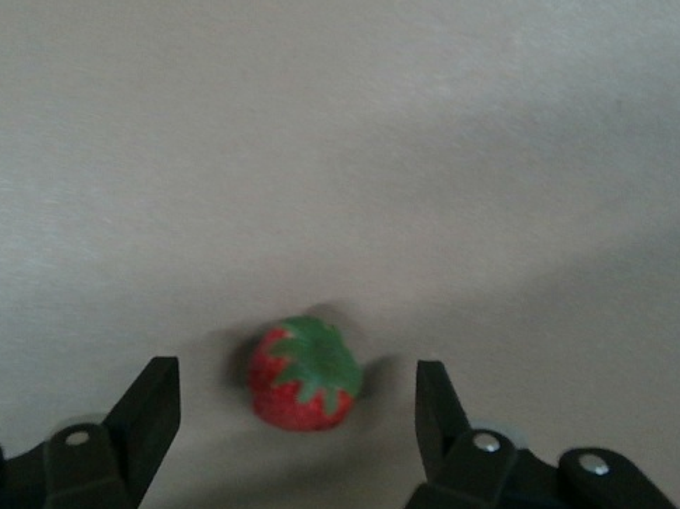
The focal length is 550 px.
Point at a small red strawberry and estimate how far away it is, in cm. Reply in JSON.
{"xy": [306, 376], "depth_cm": 14.9}
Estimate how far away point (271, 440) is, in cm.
17.1
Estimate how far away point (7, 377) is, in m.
0.169
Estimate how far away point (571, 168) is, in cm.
17.4
